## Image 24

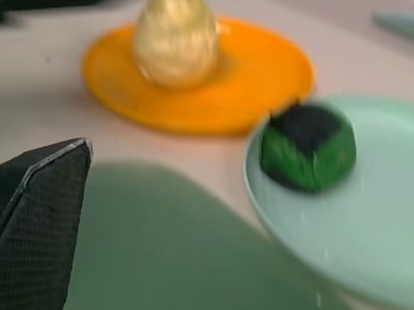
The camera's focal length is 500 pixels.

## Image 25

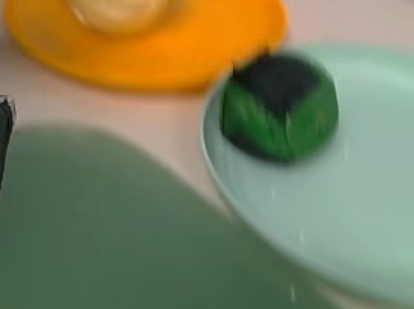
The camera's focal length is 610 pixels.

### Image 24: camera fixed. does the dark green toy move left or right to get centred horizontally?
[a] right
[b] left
b

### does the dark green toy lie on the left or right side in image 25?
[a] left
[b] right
b

